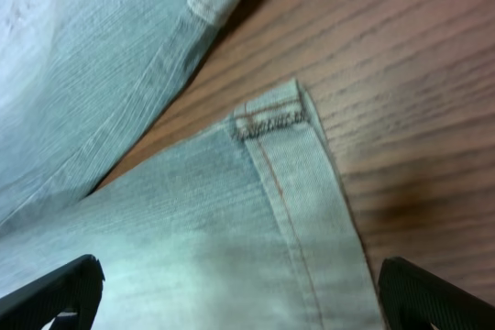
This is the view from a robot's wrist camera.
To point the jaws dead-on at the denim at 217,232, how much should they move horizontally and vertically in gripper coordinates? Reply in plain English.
Go 0.5 in left and 1.3 in down.

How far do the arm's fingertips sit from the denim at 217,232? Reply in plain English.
About 2.8 in straight-line.

